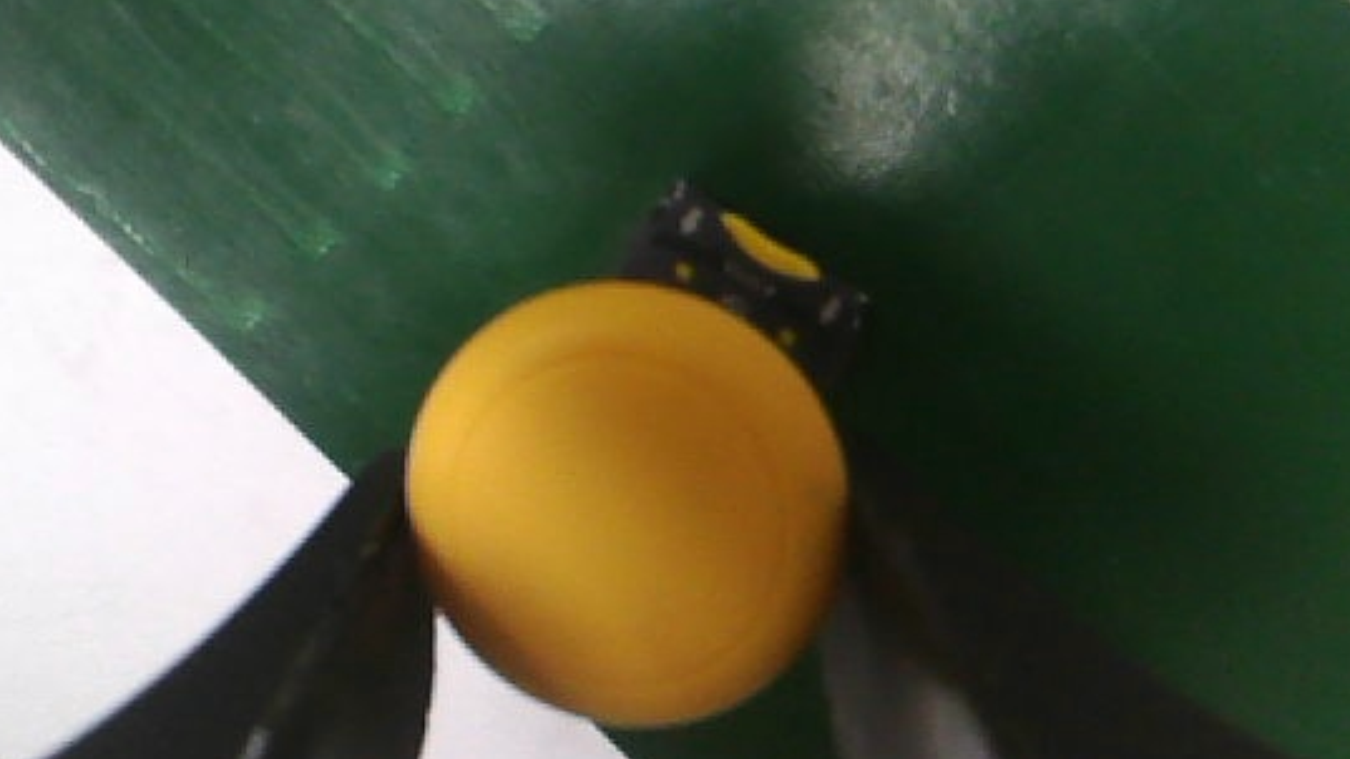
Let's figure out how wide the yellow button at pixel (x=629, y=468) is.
3.6 cm.

